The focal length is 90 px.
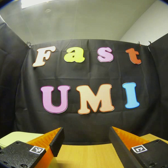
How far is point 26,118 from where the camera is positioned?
74.3cm

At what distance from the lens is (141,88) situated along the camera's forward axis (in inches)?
29.58

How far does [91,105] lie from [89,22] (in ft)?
6.504

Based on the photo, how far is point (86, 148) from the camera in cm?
50.5

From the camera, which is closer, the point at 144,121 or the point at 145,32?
the point at 144,121

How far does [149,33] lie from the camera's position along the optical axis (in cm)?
89.0

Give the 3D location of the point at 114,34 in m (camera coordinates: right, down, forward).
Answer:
(0.769, -1.501, 1.865)

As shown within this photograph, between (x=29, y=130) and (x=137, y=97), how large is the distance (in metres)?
1.206

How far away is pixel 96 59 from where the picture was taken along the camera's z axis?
890mm

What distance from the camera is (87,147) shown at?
0.530m

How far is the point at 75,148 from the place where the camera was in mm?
515

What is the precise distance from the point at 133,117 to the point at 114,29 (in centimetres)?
216.7

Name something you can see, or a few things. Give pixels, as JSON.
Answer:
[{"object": "pale garbage bin", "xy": [14, 139]}, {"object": "wooden tabletop", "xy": [87, 159]}]

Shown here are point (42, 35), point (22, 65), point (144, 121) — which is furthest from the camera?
point (42, 35)

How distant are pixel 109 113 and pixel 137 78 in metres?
0.507

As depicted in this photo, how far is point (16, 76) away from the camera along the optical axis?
0.779 m

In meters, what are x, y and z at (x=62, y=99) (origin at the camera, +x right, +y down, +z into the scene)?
(-0.194, 0.159, 0.780)

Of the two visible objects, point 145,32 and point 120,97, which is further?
point 145,32
